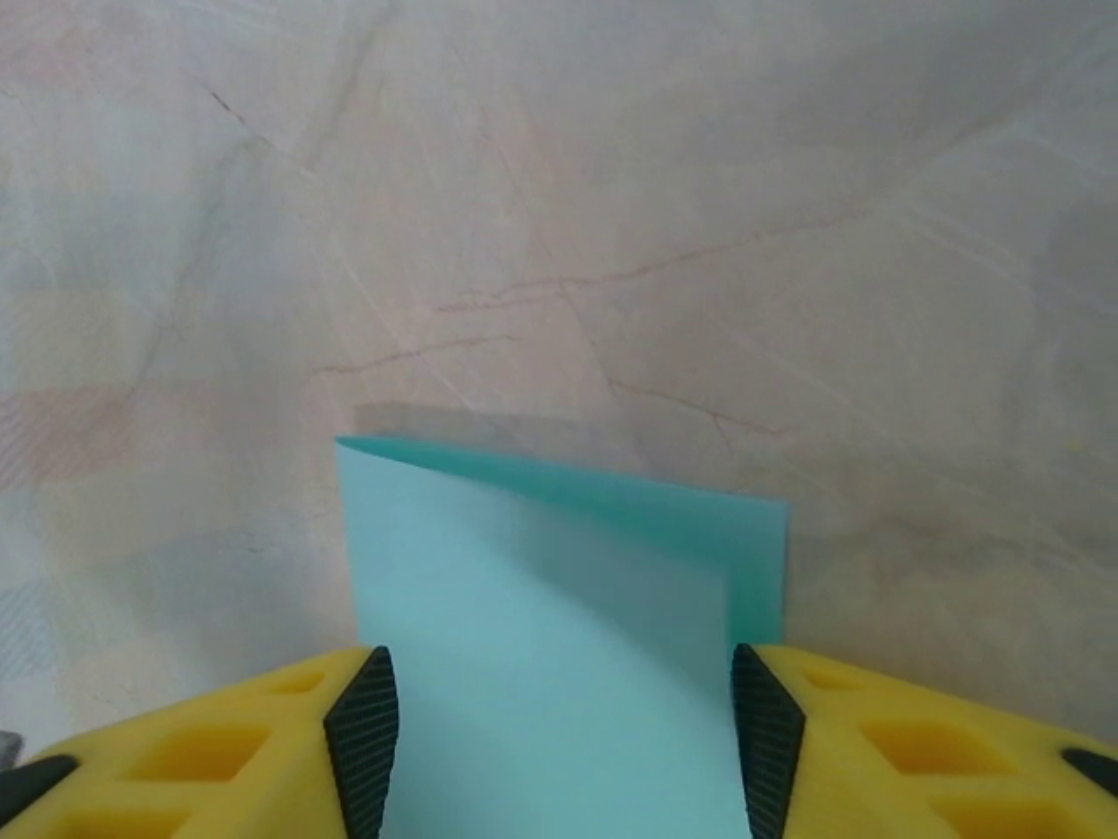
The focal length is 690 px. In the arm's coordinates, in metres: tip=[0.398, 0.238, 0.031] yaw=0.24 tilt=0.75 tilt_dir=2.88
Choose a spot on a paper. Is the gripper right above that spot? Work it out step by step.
Paper: pixel (561, 610)
Where the gripper would land: (640, 631)
Offset right in the picture ≈ -0.017 m
Offset up in the picture ≈ -0.001 m
Picture right, in the arm's axes = (cos(yaw), sin(yaw)) = (cos(0.24), sin(0.24)) = (0.971, 0.238)
Picture up, in the arm's axes = (-sin(yaw), cos(yaw)) = (-0.238, 0.971)
Move = offset right * picture right + offset up * picture up = -0.017 * (0.971, 0.238) + (-0.001) * (-0.238, 0.971) = (-0.016, -0.005) m
Target = tip + move = (0.398, 0.238) + (-0.016, -0.005) = (0.382, 0.233) m
Distance to move = sqrt((-0.016)^2 + (-0.005)^2) = 0.017 m
Lined up (within 0.02 m)? 0.017 < 0.02, so yes
